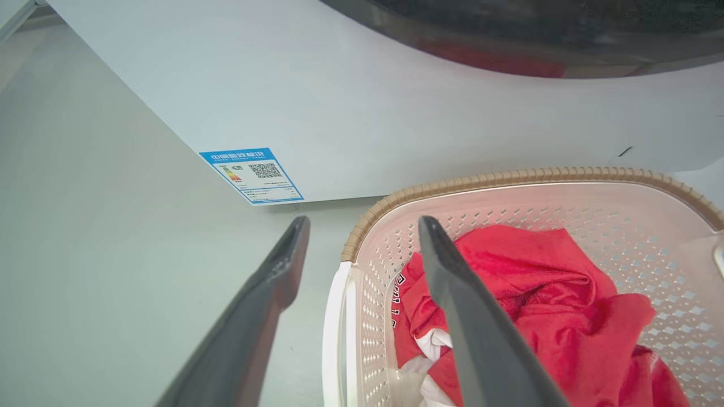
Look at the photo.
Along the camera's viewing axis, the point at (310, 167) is 28.5 centimeters out.
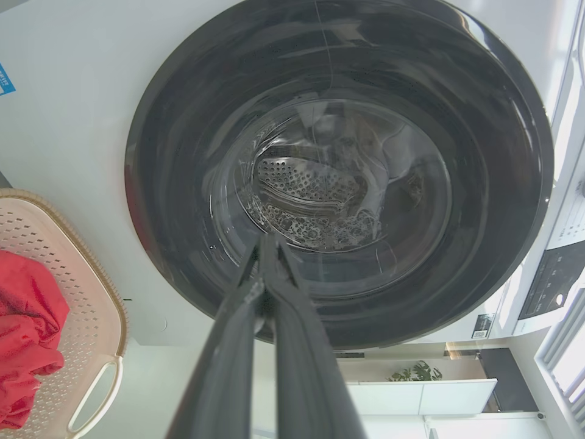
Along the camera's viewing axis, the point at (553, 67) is 30.2 centimeters out.
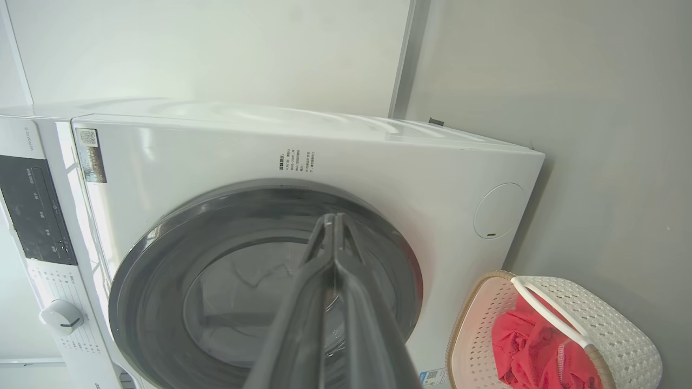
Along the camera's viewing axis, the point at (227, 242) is 37.9 centimeters out.
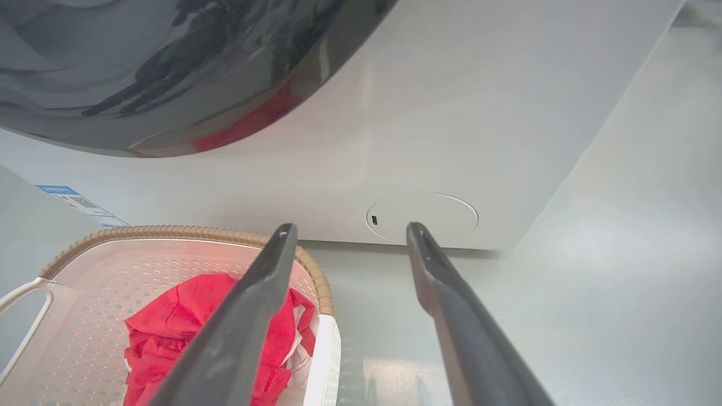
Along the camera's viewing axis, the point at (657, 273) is 31.1 centimeters out.
